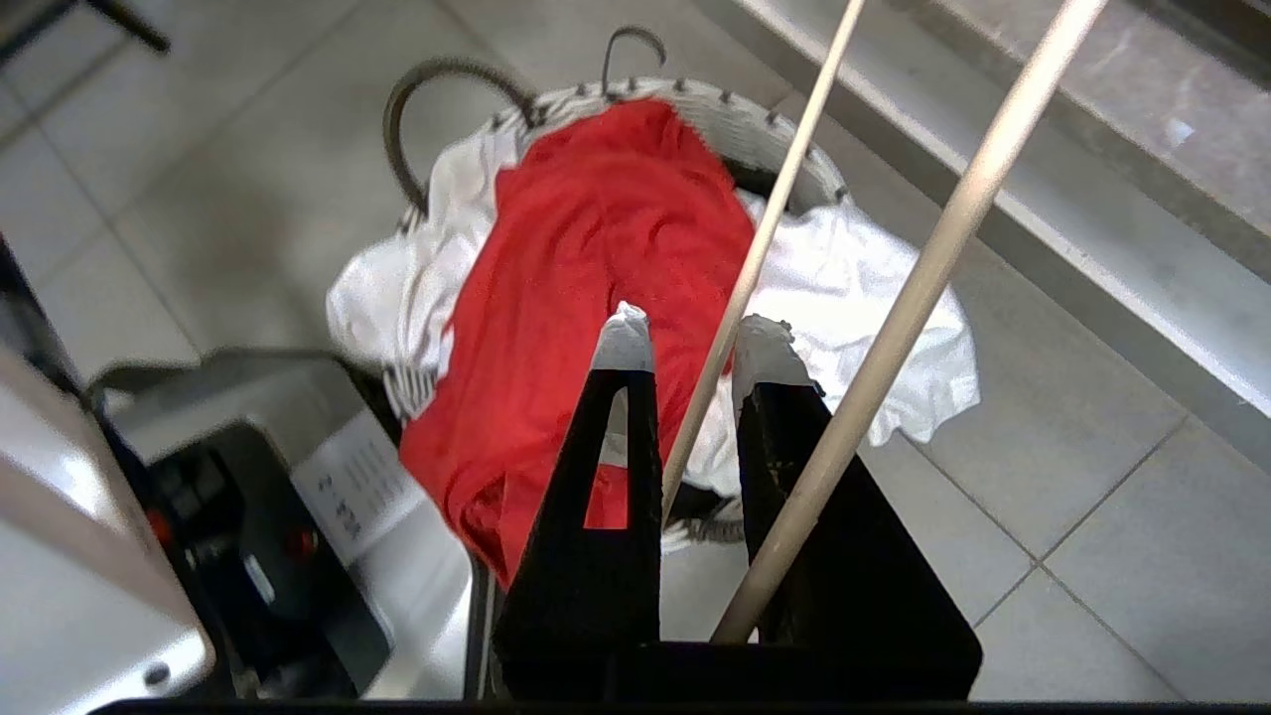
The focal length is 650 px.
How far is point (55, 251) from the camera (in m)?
1.04
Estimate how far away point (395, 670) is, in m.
0.55
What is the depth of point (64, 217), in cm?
105.2
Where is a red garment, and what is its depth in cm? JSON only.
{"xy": [624, 226], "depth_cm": 44.7}
